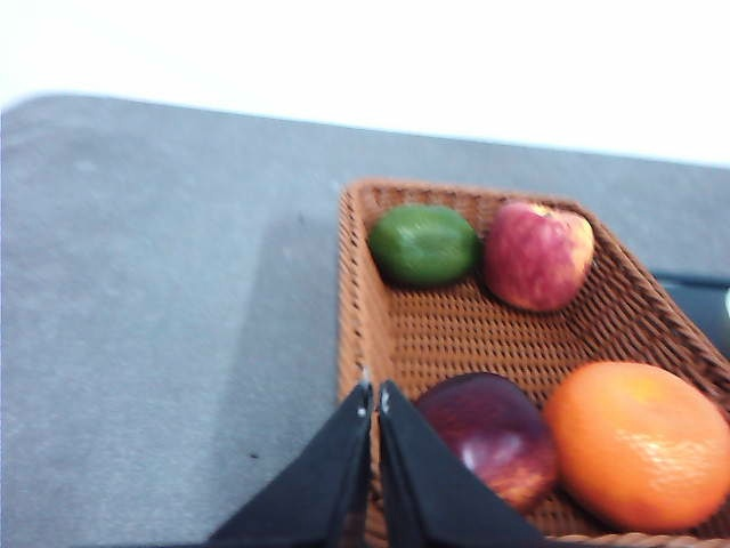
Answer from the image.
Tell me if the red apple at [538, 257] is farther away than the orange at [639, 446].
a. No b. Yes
b.
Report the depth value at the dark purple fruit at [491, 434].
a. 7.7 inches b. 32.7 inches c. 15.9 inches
a.
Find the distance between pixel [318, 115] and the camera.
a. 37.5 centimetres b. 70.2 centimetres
b.
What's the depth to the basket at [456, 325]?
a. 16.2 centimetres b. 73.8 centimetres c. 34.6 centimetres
c.
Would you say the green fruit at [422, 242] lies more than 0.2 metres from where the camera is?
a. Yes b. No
a.
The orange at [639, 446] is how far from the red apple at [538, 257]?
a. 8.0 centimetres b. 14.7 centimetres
b.
